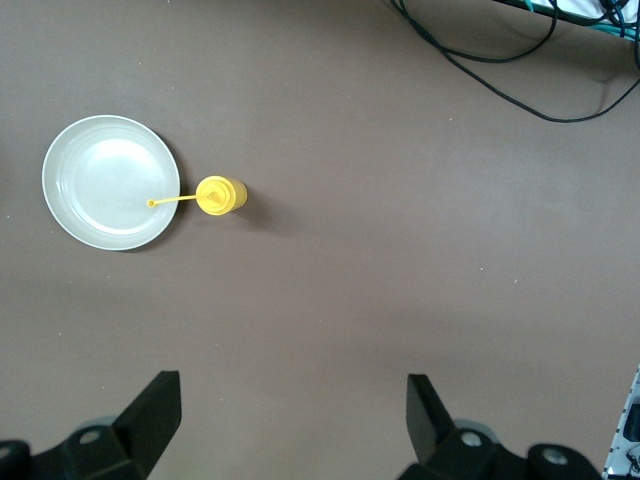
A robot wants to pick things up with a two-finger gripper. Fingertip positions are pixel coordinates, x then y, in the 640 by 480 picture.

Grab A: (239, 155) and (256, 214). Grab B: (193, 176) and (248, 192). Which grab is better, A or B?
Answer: B

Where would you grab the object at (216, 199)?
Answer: [[216, 168], [219, 221]]

